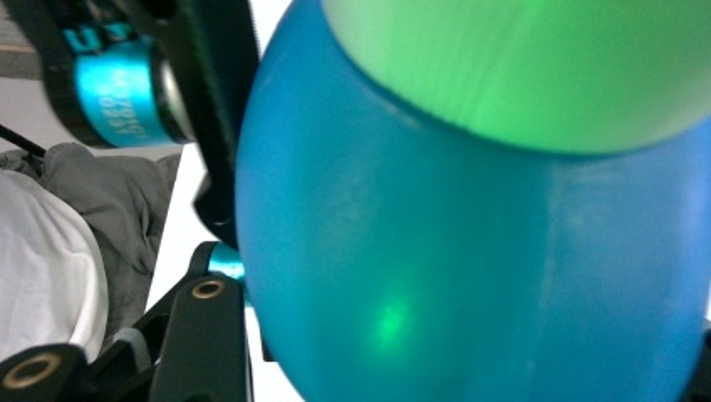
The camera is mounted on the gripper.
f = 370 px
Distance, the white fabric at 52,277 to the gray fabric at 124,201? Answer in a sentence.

They're about 9.4 centimetres apart.

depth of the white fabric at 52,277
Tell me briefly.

Around 32.2 centimetres.

